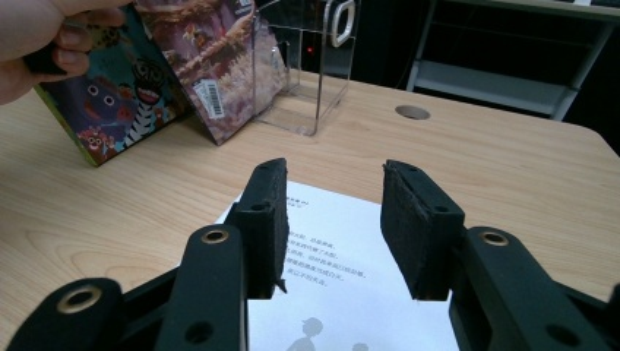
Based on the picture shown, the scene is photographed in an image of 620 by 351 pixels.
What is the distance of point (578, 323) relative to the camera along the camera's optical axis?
0.048m

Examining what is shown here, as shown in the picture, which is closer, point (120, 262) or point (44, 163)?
point (120, 262)

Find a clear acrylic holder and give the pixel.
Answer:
(307, 66)

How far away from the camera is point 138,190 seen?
27.2cm

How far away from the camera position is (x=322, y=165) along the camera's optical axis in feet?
1.061

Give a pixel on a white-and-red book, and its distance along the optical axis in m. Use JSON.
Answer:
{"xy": [344, 269], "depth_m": 0.170}

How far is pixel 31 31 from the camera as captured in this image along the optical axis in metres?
0.201

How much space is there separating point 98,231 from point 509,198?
0.354 m

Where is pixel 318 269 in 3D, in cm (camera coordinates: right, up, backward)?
(0.5, -5.0, -16.9)

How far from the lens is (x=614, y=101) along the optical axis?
63.60 inches

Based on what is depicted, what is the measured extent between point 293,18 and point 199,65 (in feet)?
0.459

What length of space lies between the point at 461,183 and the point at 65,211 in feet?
1.147

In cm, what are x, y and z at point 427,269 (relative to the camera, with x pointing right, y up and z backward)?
(3.0, -2.3, -7.9)

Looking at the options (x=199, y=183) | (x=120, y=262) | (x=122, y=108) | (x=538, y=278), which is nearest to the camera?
(x=538, y=278)

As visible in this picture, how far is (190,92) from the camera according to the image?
1.024 ft

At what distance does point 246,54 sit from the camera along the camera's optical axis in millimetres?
376

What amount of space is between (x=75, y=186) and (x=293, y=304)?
0.233m

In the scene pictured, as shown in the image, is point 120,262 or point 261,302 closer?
point 261,302

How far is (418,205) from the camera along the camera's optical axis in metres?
0.081
